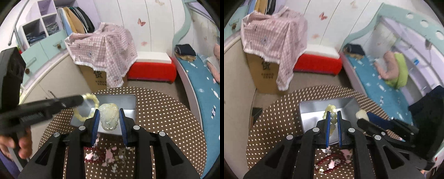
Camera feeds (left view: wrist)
please estimate depth for the pink checked cloth seen at (102, 45)
=> 61.5 centimetres
please estimate depth for the surface at (84, 48)
=> 69.8 centimetres
please estimate depth for the red stool seen at (151, 68)
=> 103.4 centimetres
please estimate depth for the box seen at (129, 102)
=> 20.8 centimetres
